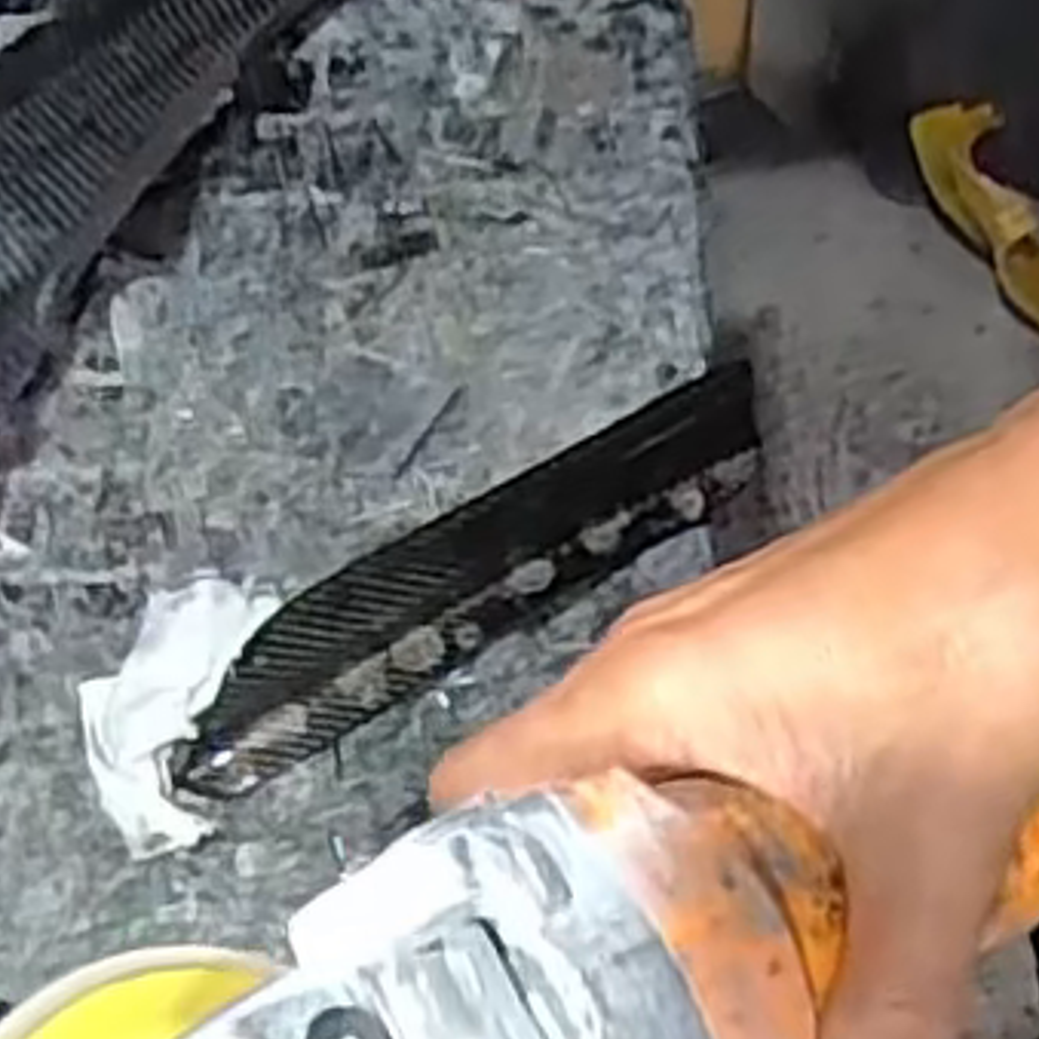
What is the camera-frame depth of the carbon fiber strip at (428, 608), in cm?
72.2
